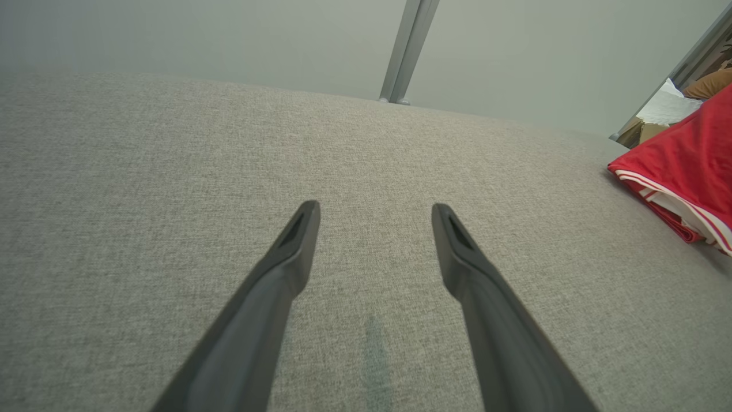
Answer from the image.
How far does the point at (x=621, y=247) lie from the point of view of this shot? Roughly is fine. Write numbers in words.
Ten inches
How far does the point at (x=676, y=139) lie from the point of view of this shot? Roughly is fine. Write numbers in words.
Twelve inches
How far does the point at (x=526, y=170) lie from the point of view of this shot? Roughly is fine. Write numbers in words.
Twelve inches
